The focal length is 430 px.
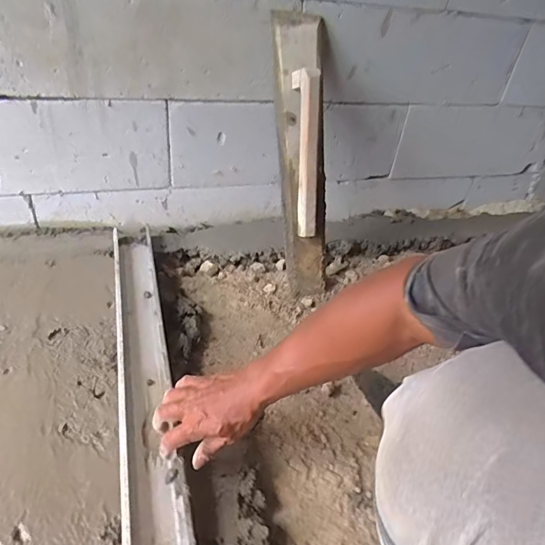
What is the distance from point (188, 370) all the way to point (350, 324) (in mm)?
397

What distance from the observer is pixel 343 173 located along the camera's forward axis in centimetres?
115.0

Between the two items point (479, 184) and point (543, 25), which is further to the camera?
point (479, 184)

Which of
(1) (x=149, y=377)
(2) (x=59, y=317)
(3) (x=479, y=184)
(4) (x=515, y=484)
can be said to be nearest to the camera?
(4) (x=515, y=484)

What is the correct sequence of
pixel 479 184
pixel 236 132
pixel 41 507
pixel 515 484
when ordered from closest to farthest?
pixel 515 484
pixel 41 507
pixel 236 132
pixel 479 184

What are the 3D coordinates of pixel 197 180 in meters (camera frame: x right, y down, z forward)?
(-0.182, -0.224, 1.031)

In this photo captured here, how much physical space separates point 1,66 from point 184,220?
47.5 centimetres

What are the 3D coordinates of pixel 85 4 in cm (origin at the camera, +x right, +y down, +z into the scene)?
(-34.0, -48.7, 76.7)

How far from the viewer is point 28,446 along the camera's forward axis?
0.563 m

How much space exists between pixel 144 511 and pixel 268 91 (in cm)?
80.5

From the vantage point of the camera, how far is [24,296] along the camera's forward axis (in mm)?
804

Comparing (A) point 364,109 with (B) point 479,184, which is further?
(B) point 479,184

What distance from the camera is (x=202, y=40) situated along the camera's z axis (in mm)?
847

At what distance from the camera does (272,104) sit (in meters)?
0.933

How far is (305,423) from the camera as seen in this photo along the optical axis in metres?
0.681

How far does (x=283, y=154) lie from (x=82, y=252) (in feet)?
1.614

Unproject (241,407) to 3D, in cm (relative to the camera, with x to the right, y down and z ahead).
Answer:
(-3.7, 15.8, 49.6)

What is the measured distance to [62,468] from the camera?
0.546 meters

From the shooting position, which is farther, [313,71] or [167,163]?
[167,163]

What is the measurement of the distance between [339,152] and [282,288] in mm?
410

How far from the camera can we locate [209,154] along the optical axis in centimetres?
100.0

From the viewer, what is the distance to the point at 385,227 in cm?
122.5

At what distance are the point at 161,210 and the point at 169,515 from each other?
2.317 ft
